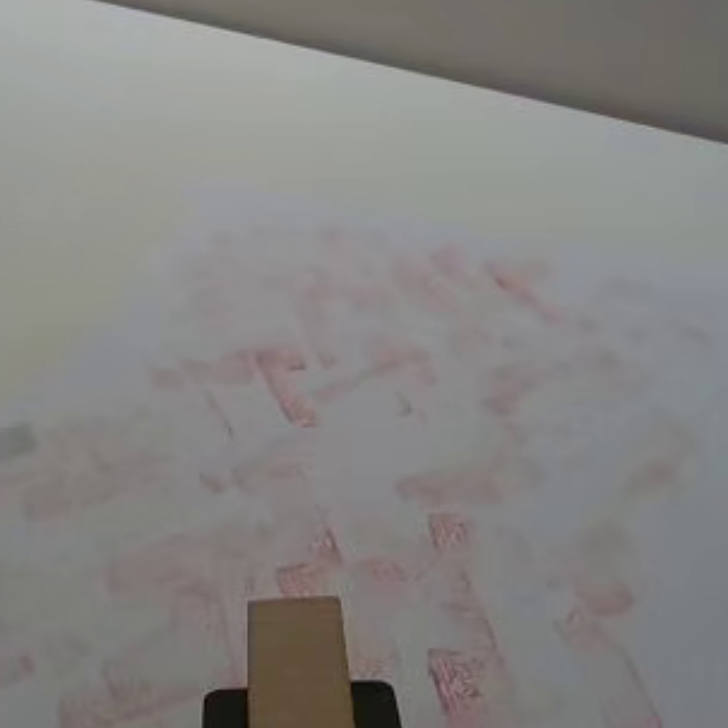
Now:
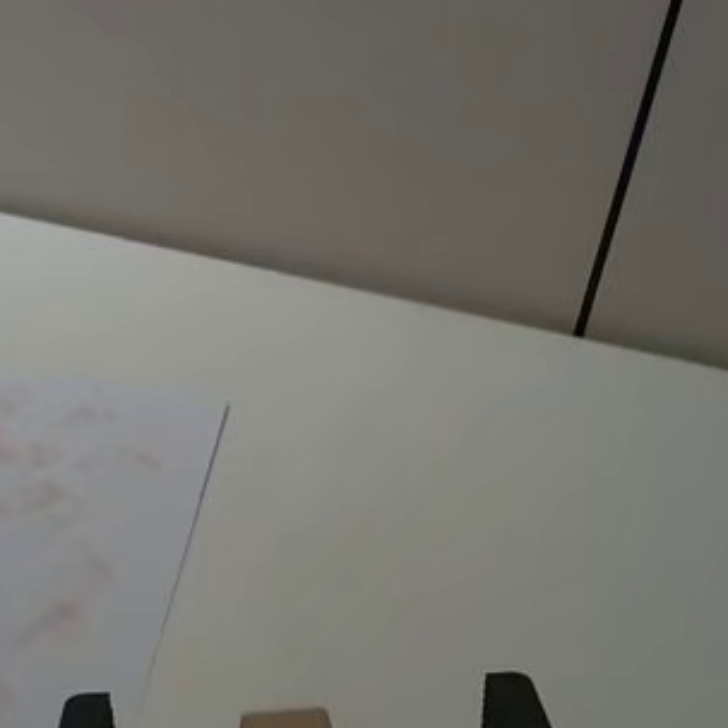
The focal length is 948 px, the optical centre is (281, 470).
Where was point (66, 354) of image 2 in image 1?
[580, 226]
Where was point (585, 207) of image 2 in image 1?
out of view
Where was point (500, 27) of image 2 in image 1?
out of view
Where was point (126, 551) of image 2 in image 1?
[701, 420]
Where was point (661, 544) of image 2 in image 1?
out of view
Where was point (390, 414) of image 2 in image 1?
out of view
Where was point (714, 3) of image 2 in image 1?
out of view
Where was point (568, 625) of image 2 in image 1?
out of view
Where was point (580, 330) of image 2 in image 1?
out of view
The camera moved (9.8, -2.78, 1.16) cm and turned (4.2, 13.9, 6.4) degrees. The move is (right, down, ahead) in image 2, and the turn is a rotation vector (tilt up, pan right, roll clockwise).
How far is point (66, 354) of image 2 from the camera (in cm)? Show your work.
Same point in image 1: (580, 226)
Lens distortion: small
With the camera's turn undone = (580, 226) rotated by (-4.2, -13.9, -6.4) degrees = (315, 290)
Shift in x = 315 − 66 = 249 px
Pixels from centre = 315 − 281 = 34 px
Depth = (focal length × move right − pixels from centre × move ahead) ÷ shift = (948 × 9.8 − 34 × 1.16) ÷ 249 = (9290.4 − 39.44) ÷ 249 = 9250.96 ÷ 249 = 37.2 cm
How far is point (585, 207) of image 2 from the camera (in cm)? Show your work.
Same point in image 1: out of view, so can't triangulate
Estimated depth ≈ 43.1 cm
